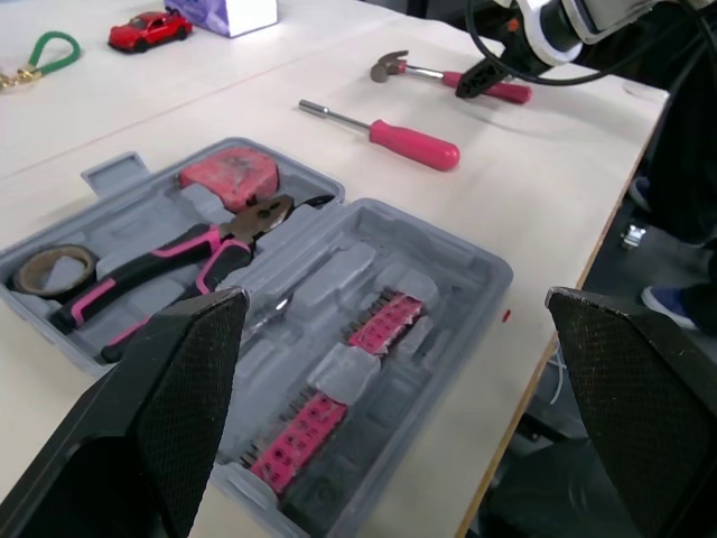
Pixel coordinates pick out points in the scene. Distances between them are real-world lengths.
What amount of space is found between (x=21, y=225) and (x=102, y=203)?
0.06m

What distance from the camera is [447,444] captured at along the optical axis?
0.22 m

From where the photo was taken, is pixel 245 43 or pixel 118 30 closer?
pixel 118 30

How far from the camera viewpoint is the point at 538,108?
19.29 inches

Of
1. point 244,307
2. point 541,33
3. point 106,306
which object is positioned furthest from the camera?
point 541,33

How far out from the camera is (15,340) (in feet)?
0.76

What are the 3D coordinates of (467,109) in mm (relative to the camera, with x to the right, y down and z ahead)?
(117, -170, 473)

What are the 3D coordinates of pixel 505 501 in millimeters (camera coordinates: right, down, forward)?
(171, 273, 506)

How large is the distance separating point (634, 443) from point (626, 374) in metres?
0.01

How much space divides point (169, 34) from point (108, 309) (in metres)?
0.43

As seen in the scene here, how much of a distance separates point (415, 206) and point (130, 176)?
8.23 inches

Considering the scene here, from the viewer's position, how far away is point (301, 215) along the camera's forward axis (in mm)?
304

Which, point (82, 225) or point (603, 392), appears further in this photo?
point (82, 225)

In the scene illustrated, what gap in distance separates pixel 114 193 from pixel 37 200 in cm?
6.8

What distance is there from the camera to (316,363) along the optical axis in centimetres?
23.2

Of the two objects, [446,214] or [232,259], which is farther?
[446,214]

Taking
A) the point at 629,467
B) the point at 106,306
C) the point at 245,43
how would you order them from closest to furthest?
the point at 629,467 → the point at 106,306 → the point at 245,43

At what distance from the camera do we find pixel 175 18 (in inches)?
21.15

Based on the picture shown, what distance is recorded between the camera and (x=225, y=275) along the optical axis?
10.37 inches

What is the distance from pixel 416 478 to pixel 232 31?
1.877 ft

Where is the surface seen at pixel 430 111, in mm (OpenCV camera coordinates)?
(75, -164, 463)

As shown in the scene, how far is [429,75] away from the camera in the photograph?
0.52 m

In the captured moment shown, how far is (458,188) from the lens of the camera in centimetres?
37.2
